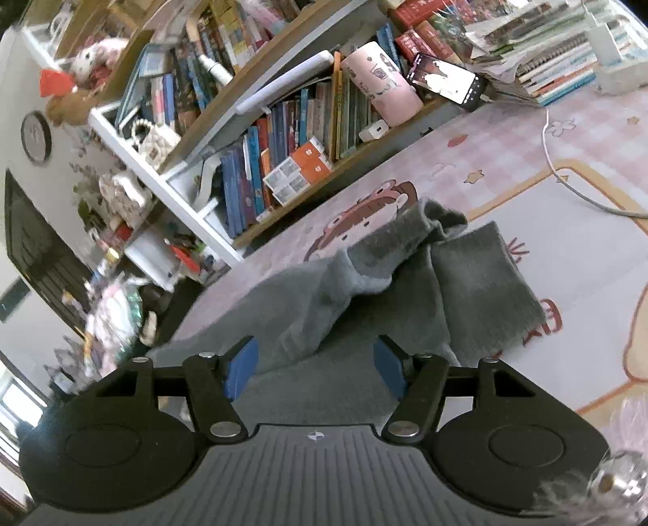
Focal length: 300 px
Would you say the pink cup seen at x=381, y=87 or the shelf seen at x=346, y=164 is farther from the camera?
The shelf.
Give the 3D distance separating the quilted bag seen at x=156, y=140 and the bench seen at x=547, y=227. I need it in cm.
75.9 cm.
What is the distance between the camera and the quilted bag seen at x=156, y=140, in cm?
61.3 cm.
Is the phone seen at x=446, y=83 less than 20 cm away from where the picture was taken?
No.
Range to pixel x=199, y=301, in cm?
80.5 cm.
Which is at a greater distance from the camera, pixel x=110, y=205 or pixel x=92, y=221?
Pixel x=92, y=221.
